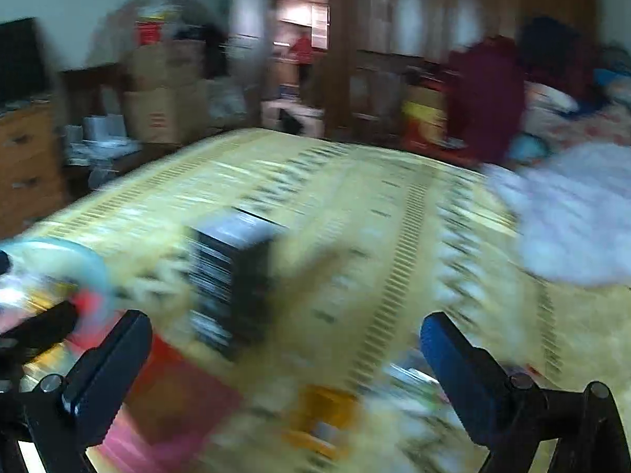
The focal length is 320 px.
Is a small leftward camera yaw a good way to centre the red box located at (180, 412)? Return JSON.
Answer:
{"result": "yes"}
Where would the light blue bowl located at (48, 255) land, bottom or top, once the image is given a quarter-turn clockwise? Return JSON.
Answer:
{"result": "top"}
